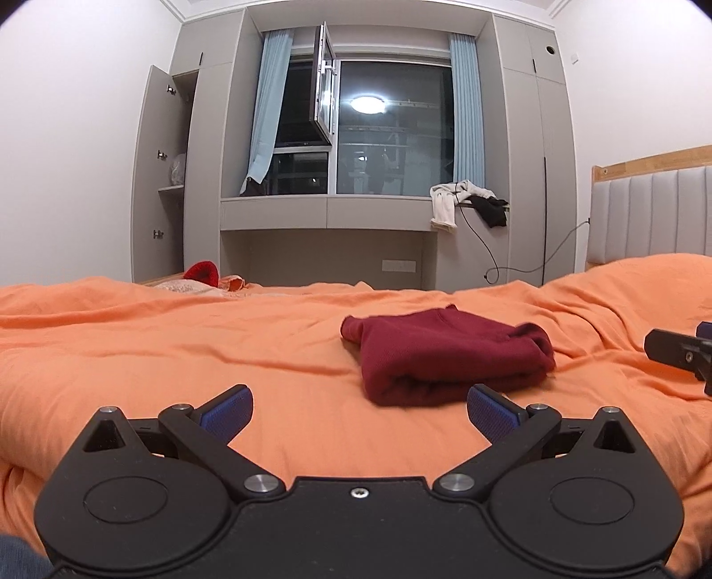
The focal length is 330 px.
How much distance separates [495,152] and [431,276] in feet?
3.295

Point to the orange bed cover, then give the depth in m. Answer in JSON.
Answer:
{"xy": [178, 348], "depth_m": 0.386}

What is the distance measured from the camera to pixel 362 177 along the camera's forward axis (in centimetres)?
262.4

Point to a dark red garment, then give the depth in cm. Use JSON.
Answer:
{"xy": [450, 356], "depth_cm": 30.7}

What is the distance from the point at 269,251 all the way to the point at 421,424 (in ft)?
7.723

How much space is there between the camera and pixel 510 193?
6.132 ft

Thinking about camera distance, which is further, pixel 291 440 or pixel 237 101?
pixel 237 101

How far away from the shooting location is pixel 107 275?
1.526 meters

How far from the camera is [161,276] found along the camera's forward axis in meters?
2.058

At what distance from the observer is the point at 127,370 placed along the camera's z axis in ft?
0.930

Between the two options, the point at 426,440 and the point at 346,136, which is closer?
the point at 426,440

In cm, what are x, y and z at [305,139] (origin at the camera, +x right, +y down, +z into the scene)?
(-49.1, -140.6, 246.9)

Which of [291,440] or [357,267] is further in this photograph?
[357,267]

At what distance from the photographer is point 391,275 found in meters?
2.475

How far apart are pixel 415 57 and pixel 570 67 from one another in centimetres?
132.8

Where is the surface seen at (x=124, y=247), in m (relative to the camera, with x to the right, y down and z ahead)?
(-1.489, -0.391, 1.652)

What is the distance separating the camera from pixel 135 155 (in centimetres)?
158.7

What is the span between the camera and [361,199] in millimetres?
1890

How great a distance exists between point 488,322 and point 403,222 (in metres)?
1.540

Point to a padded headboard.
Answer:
(654,214)
